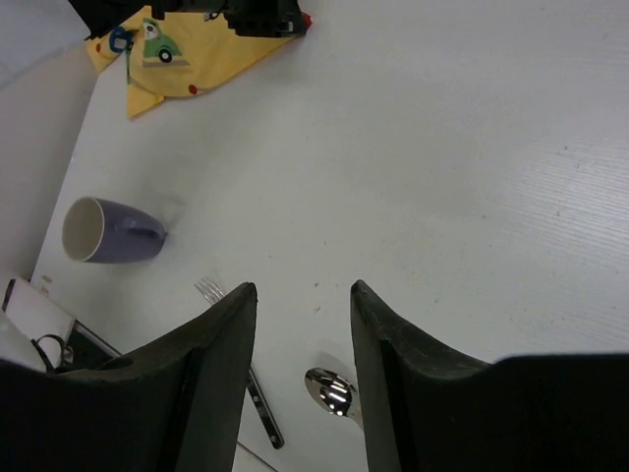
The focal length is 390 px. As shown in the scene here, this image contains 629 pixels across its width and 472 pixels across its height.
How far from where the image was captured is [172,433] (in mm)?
62

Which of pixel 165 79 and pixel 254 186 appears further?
pixel 165 79

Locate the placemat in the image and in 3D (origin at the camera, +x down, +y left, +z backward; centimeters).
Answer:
(196, 49), at (-26.5, 16.9, -54.0)

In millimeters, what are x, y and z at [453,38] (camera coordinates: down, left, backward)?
(-205, -140, -394)

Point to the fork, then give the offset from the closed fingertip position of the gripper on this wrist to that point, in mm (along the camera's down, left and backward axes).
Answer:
(211,290), offset (47, 128, -346)

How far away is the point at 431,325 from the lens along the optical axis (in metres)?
0.370

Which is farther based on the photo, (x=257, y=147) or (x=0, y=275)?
(x=0, y=275)

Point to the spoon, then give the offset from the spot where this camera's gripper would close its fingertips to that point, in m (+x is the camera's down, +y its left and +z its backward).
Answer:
(329, 388), offset (0.129, -0.018, -0.234)

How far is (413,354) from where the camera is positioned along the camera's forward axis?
3.06 inches

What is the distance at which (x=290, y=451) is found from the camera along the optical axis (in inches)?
16.48

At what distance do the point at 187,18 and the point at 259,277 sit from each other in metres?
0.387

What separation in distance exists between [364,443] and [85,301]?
637 mm

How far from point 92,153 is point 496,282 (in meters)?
0.641

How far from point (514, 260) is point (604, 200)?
0.085 meters

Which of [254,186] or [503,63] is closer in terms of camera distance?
[503,63]

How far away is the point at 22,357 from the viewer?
399mm

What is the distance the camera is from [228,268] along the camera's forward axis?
19.20 inches

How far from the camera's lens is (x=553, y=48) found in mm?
351

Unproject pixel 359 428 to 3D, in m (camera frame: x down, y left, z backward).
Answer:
(0.190, -0.043, -0.389)

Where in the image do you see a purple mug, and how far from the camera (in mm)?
(103, 232), 448 mm

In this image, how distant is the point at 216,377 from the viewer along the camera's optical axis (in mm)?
85
